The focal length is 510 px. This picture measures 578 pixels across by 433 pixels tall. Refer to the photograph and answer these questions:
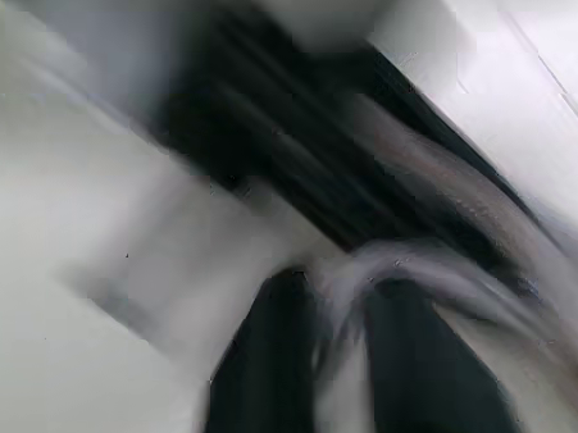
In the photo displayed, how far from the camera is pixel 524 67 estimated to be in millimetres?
250

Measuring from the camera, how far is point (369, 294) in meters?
0.080

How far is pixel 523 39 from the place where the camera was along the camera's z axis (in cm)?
26.0

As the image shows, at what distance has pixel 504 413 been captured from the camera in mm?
64

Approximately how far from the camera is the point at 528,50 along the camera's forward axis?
0.257 meters

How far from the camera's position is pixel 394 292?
78 millimetres

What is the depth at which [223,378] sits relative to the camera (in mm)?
67
